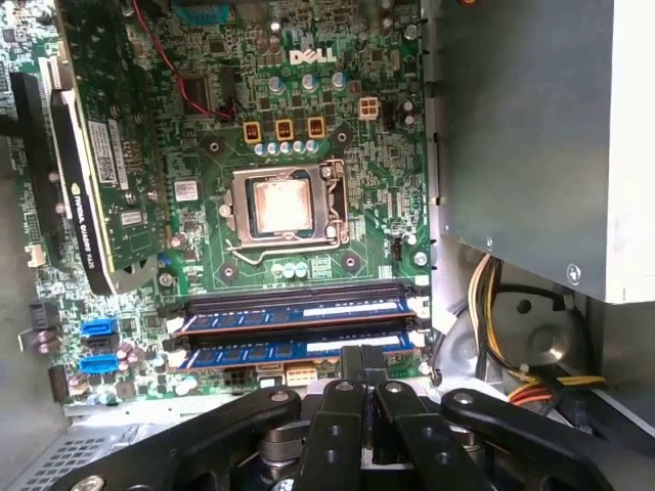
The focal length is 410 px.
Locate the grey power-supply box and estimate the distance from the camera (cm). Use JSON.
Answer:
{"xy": [532, 133], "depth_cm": 13.9}

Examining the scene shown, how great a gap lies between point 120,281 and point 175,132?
3.83 inches

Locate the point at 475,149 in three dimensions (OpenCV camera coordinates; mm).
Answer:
(70, -47, 190)

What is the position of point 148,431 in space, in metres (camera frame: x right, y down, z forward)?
(-0.118, 0.119, 0.263)

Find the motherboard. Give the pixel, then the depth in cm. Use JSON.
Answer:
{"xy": [368, 194], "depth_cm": 24.3}

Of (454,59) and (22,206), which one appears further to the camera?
(22,206)

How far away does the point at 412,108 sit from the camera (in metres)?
0.235

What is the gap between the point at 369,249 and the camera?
24.9 cm

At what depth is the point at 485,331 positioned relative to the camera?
0.261 metres

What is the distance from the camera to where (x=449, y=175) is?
0.753 ft

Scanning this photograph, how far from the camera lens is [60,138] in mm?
167

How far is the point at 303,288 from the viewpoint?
9.78 inches

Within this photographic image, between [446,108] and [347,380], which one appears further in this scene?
[446,108]

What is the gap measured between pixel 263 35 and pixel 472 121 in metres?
0.127

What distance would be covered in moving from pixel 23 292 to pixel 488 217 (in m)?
0.262

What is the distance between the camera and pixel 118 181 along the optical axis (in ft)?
0.605

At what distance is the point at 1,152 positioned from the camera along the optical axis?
0.230m

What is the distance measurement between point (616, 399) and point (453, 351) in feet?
0.302

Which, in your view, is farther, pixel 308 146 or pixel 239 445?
pixel 308 146
